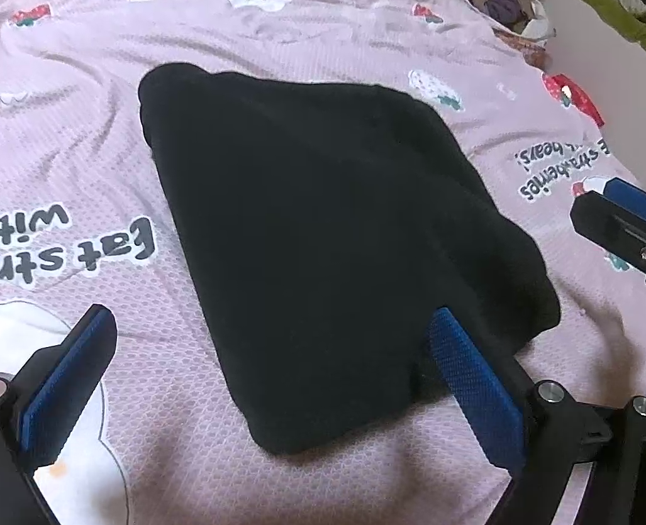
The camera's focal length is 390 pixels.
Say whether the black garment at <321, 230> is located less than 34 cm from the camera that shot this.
yep
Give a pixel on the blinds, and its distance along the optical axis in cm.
blinds not found
